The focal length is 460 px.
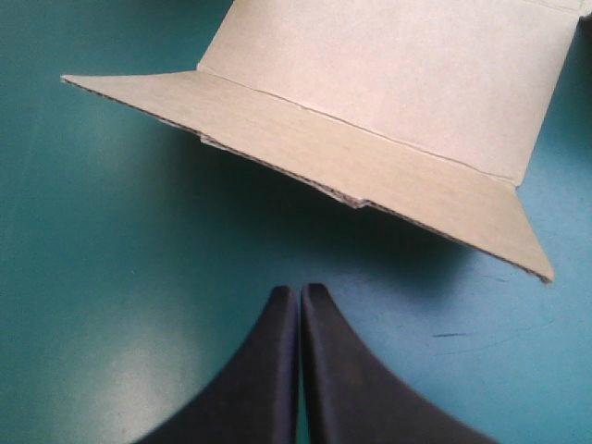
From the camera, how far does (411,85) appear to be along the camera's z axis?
23.9 cm

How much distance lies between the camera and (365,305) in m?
0.210

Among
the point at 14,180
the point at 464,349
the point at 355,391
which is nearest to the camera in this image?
the point at 355,391

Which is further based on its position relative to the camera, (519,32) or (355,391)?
(519,32)

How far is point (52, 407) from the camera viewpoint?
20.8 centimetres

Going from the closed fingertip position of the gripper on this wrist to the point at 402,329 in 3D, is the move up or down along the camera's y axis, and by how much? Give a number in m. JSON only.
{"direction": "down", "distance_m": 0.027}

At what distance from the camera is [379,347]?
8.05 inches

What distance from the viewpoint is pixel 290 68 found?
0.249 meters

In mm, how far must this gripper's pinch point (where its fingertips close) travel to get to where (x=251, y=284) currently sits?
100

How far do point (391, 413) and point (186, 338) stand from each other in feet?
0.540

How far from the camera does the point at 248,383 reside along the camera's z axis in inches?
2.92

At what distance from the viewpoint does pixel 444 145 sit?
228mm

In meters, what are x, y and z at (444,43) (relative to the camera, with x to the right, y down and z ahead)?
(0.081, -0.083, 0.245)

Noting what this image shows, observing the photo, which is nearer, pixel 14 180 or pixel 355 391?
pixel 355 391

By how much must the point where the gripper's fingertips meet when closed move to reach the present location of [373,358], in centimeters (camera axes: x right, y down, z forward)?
(1.3, -0.3, -3.8)

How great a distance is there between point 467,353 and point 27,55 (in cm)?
28.3

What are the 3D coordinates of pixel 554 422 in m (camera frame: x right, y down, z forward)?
(0.108, 0.092, 0.190)

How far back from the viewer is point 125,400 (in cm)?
20.7

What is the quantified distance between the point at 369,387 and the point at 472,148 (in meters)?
0.181

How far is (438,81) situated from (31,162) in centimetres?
21.9

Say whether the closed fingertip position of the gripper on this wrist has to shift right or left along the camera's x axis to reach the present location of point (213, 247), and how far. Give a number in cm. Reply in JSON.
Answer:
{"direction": "left", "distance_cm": 4.0}

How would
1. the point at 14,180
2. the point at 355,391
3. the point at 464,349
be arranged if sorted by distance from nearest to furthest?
the point at 355,391 < the point at 464,349 < the point at 14,180

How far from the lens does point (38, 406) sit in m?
0.209

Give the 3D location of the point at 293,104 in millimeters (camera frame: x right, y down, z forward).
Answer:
(1, -51, 242)

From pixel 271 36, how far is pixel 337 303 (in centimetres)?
14.9

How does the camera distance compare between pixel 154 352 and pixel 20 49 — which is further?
pixel 20 49
